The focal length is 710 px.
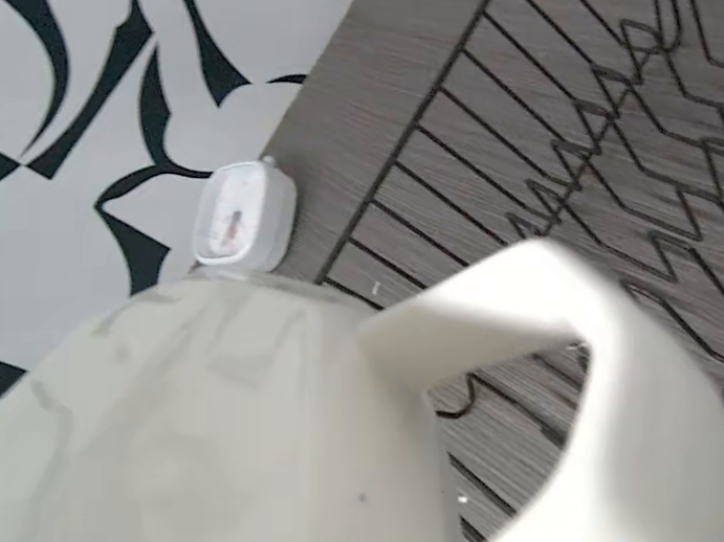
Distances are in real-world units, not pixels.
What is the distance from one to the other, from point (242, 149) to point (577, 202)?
45.5 centimetres

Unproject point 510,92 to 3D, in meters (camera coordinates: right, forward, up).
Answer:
(0.110, 0.503, 0.122)

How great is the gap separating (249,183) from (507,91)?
0.795ft

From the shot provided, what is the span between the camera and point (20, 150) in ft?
2.26

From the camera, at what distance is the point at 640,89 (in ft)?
1.51

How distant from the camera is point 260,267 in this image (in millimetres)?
637

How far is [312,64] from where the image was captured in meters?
0.82

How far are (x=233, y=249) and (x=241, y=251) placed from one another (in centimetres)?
1.5

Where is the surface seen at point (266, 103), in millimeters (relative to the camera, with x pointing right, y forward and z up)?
(-101, 808, 176)

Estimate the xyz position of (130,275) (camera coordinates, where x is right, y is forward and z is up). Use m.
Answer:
(-0.237, 0.788, -0.004)

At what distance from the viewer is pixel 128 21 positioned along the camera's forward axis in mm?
703

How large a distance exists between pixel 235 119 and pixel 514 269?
29.30 inches

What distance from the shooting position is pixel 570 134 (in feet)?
1.60

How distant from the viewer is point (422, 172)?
572 millimetres

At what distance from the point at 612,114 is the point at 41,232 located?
544mm

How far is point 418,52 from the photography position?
0.64 m

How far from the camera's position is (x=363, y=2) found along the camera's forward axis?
28.83 inches
